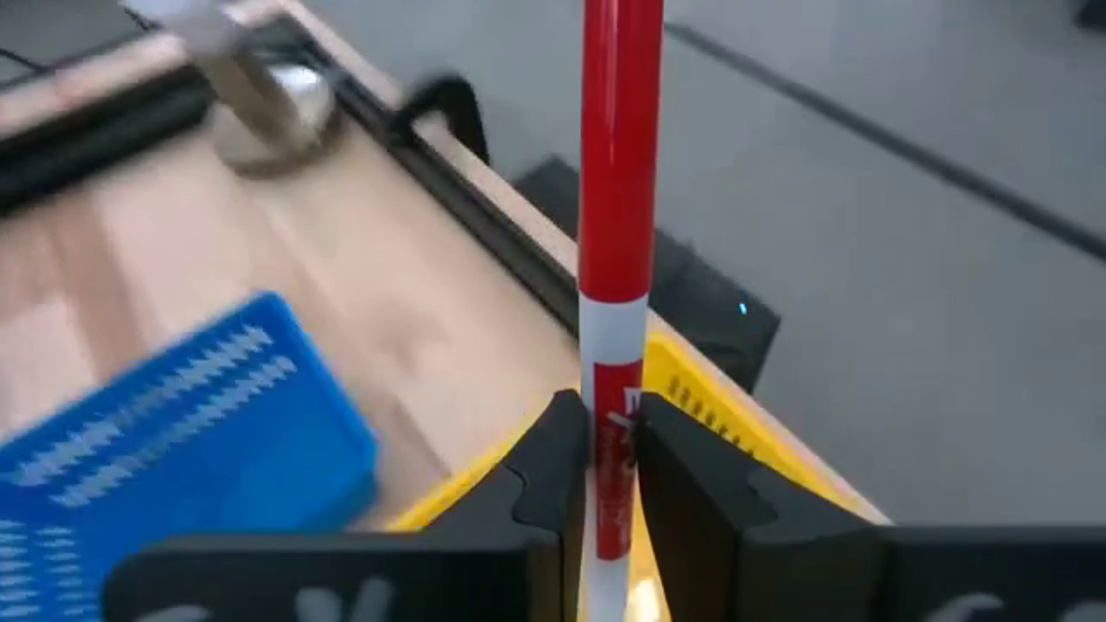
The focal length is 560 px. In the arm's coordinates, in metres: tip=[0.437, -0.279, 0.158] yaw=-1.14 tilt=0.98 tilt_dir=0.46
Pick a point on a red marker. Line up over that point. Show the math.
Red marker: at (617, 156)
Spot straight below the gripper: (609, 408)
Gap right in the image ≈ 0.000 m
Gap up in the image ≈ 0.014 m
Image right, in the arm's axes = (cos(yaw), sin(yaw)) = (cos(-1.14), sin(-1.14)) = (0.418, -0.909)
Image up, in the arm's axes = (-sin(yaw), cos(yaw)) = (0.909, 0.418)
Move = gap right × image right + gap up × image up = 0.000 × (0.418, -0.909) + 0.014 × (0.909, 0.418) = (0.013, 0.006) m
Target = tip + move = (0.437, -0.279) + (0.013, 0.006) = (0.450, -0.273) m
Length of the move = √(0.013² + 0.006²) = 0.014 m
Lined up before the move (within 0.02 m)? 0.014 < 0.02, so yes
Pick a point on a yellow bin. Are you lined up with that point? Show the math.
Yellow bin: at (735, 424)
Spot straight below the gripper: (609, 408)
Gap right in the image ≈ 0.057 m
Gap up in the image ≈ 0.047 m, ignoring height (the point only appears below the landing spot because of the viewpoint)
Image right, in the arm's axes = (cos(yaw), sin(yaw)) = (cos(-1.14), sin(-1.14)) = (0.418, -0.909)
Image up, in the arm's axes = (-sin(yaw), cos(yaw)) = (0.909, 0.418)
Move = gap right × image right + gap up × image up = 0.057 × (0.418, -0.909) + 0.047 × (0.909, 0.418) = (0.067, -0.032) m
Target = tip + move = (0.437, -0.279) + (0.067, -0.032) = (0.504, -0.311) m
Length of the move = √(0.067² + (-0.032)²) = 0.074 m
Lined up (within 0.02 m)? 0.074 ≥ 0.02, so no
